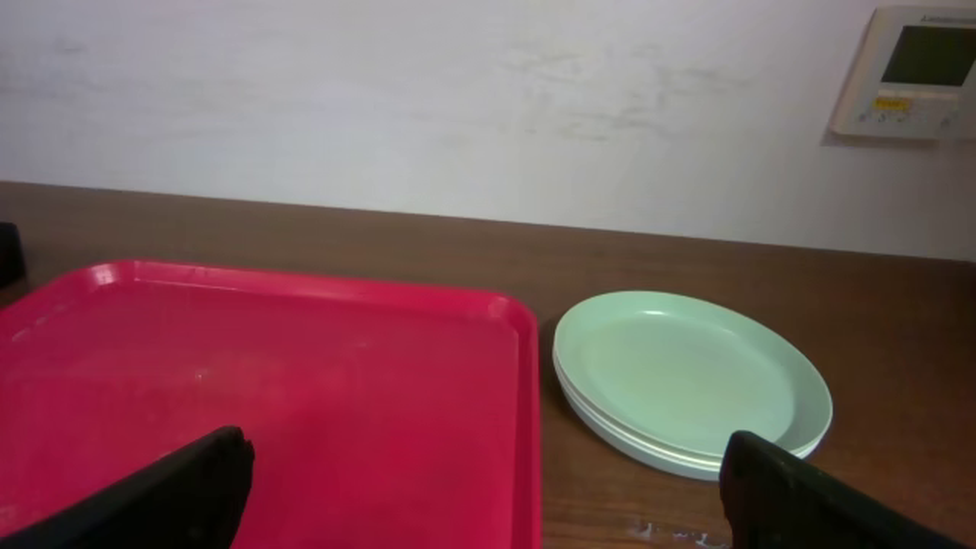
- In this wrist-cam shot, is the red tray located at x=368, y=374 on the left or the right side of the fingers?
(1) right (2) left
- 2
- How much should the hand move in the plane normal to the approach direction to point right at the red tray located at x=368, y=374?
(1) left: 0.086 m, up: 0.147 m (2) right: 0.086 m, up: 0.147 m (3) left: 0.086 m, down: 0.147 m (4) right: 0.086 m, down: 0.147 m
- 3
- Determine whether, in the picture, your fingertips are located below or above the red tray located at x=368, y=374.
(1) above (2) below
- 2
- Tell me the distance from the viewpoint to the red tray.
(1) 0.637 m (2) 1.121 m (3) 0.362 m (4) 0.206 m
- 3
